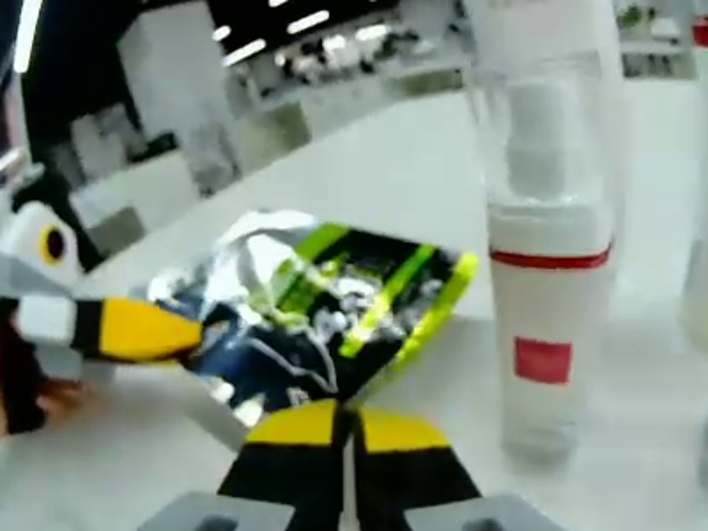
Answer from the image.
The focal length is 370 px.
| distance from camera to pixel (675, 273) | 0.150 m |
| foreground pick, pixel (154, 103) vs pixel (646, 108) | pixel (646, 108) |
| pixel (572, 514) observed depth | 0.086 m |
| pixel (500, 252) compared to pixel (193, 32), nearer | pixel (500, 252) |
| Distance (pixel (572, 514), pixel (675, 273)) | 0.144 m |
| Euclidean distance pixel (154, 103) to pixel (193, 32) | 0.978 m |
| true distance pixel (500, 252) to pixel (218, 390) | 0.122 m |
